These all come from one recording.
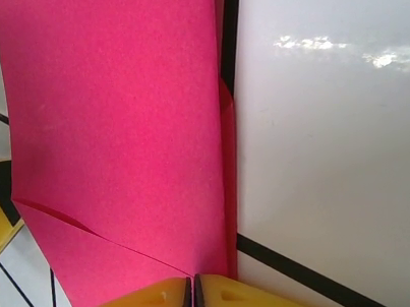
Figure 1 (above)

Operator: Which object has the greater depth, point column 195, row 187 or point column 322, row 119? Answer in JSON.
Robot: {"estimate": "point column 195, row 187"}
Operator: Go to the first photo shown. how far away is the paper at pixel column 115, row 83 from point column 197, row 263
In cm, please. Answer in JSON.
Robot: {"estimate_cm": 5.0}
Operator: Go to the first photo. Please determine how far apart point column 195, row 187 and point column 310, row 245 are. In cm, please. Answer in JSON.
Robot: {"estimate_cm": 2.9}
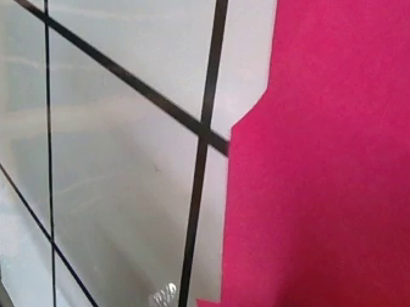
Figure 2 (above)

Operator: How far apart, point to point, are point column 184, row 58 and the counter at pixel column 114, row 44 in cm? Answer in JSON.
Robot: {"estimate_cm": 3.7}
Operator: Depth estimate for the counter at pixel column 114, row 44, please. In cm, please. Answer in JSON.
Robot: {"estimate_cm": 14.1}
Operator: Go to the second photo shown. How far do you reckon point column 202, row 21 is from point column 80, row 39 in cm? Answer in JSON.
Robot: {"estimate_cm": 6.8}
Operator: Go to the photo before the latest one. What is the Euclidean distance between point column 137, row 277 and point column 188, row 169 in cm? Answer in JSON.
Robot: {"estimate_cm": 4.4}
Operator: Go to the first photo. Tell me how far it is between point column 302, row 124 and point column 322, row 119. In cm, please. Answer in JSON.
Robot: {"estimate_cm": 0.4}
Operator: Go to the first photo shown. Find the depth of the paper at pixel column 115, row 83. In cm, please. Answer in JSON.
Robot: {"estimate_cm": 10.4}
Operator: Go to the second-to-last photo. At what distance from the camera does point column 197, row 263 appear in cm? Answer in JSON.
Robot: {"estimate_cm": 9.7}
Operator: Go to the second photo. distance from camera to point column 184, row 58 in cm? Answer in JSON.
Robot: {"estimate_cm": 11.3}
